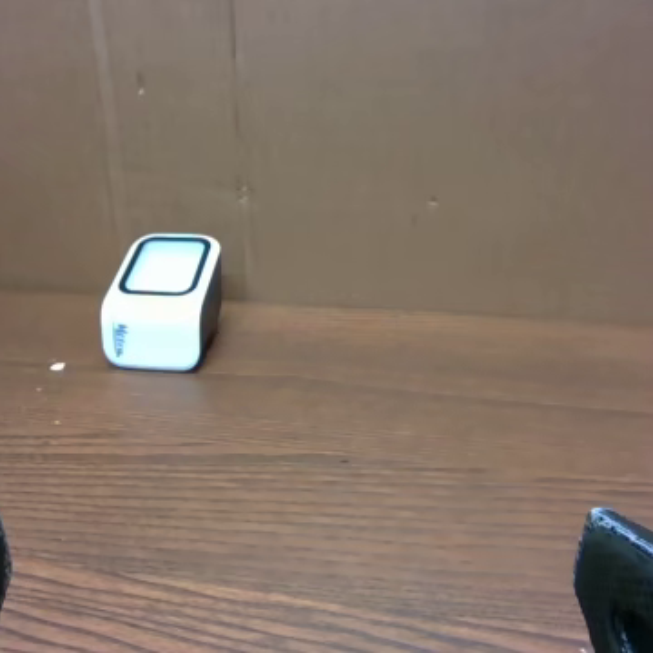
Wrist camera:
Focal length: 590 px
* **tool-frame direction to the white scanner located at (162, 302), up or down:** Down
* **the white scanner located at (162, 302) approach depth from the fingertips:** 39.7 cm
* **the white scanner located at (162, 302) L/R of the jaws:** Left
